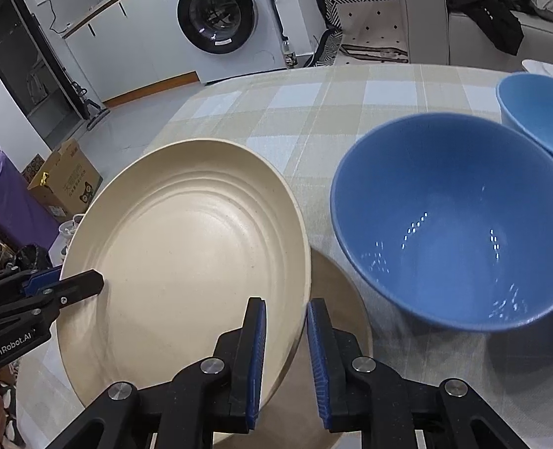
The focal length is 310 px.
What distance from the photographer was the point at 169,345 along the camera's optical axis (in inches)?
6.41

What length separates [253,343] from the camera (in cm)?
8.8

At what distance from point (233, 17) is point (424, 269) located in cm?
192.8

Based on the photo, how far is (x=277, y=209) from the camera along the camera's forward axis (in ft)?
0.554

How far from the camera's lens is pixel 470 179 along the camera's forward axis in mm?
222

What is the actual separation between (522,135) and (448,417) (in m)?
0.230

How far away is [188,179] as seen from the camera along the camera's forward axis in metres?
0.207

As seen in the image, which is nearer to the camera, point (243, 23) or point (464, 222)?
point (464, 222)

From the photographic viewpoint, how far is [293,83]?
1.715ft

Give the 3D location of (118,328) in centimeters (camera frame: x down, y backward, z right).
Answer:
(6.9, -17.7, -10.6)

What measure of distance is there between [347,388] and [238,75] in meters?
2.095

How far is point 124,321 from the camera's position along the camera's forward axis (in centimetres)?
17.8

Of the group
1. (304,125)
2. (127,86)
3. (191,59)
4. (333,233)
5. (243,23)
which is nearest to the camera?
(333,233)

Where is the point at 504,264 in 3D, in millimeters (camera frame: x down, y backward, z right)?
(31, -191, 182)

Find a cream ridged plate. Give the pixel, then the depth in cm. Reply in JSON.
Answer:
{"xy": [185, 267], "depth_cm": 18.4}

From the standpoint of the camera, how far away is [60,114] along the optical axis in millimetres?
2953

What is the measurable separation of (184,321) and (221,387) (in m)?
0.105

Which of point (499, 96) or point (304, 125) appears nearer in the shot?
point (499, 96)
